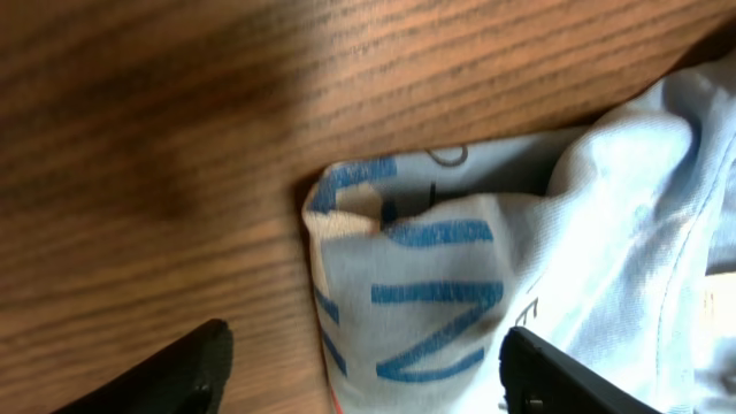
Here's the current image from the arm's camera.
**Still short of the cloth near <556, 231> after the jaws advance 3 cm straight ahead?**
no

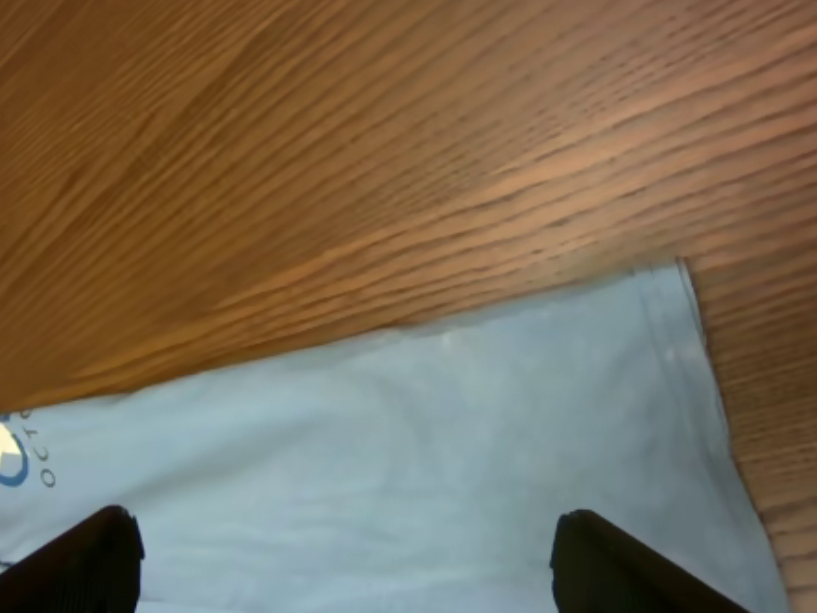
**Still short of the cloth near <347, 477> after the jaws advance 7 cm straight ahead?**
yes

